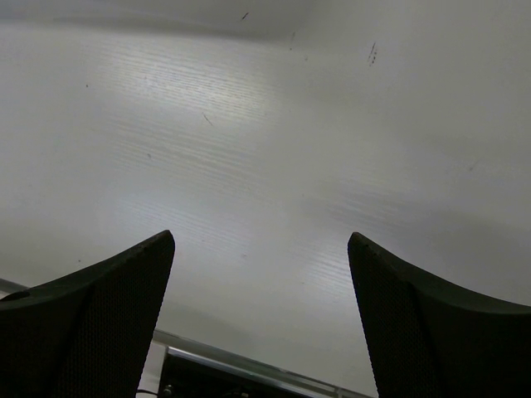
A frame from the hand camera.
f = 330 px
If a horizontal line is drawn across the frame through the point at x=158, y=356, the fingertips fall above it.
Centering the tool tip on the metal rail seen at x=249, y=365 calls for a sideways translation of 0.8 inches left.
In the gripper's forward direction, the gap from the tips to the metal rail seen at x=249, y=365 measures 0.3 inches.
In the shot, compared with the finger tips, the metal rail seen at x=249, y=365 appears lower.
